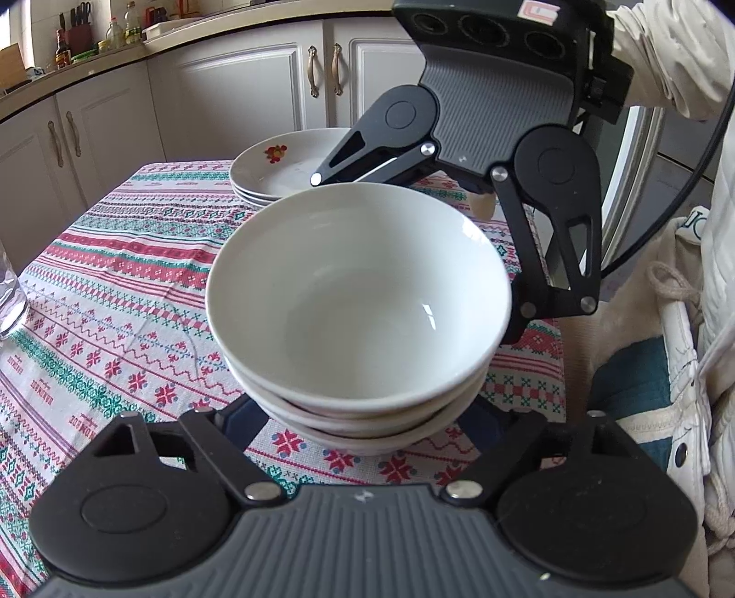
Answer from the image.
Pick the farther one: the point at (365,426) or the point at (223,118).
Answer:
point at (223,118)
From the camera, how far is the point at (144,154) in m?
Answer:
0.896
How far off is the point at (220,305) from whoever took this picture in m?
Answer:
0.114
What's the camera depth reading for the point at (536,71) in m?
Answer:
0.111
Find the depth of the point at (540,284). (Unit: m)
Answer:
0.137
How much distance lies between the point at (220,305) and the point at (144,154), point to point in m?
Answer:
1.170
